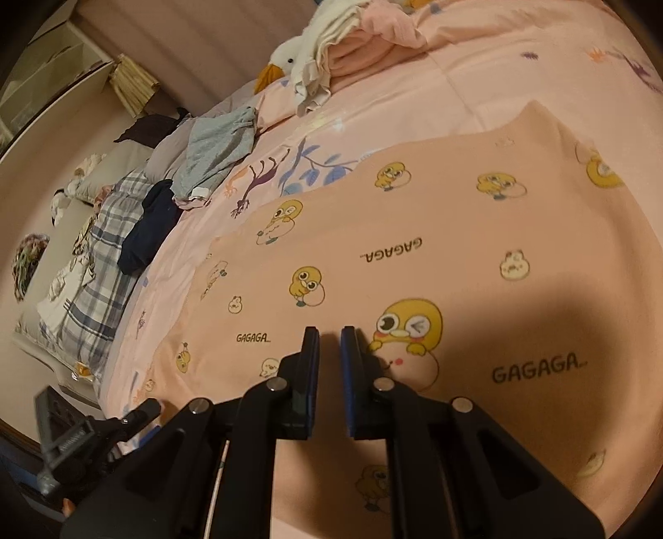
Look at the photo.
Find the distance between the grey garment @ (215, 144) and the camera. roughly 20.3 inches
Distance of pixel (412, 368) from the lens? roughly 3.6 inches
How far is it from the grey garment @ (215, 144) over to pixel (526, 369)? roughly 26.2 inches
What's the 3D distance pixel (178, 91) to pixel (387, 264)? roughly 70.0 inches
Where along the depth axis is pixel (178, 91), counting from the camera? roughly 42.2 inches
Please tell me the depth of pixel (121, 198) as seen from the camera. roughly 27.6 inches
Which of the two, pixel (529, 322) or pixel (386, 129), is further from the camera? pixel (386, 129)
